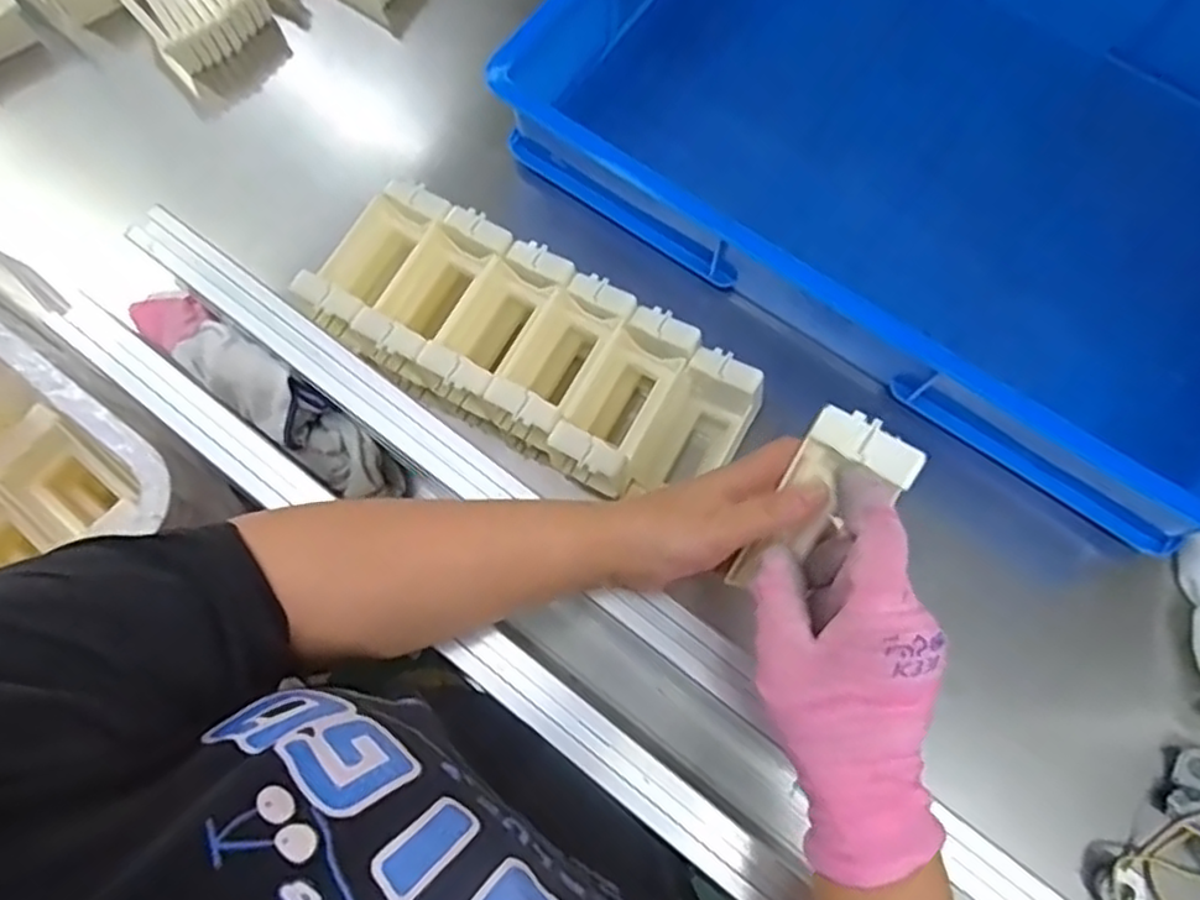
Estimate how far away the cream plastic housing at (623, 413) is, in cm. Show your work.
Endpoints: (665, 310), (582, 483)
Actual size ≈ 13.2 cm
Apparent size = √((665 - 582)² + (483 - 310)²) = 192 px
Focal length ≈ 770 px
Depth = focal length · actual size / apparent size = 770 · 13.2 / 192 = 52.9 cm
